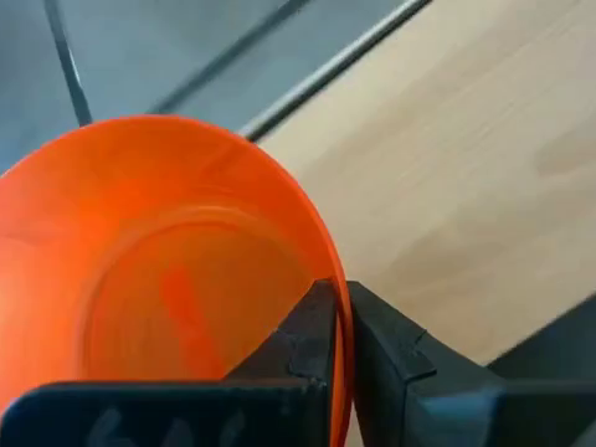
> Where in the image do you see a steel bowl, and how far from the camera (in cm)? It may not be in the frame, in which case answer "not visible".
not visible
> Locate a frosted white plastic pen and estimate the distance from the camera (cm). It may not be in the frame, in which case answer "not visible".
not visible
> Find the orange-red bowl and give the pixel. It may not be in the frame, in which case answer "not visible".
(137, 260)
> What's the straight distance from the spot at pixel (50, 118) over to the spot at pixel (10, 102)? I need it in cm.
42.9 centimeters
> depth from camera for the spot at pixel (342, 128)
I need it in cm.
26.2 centimeters
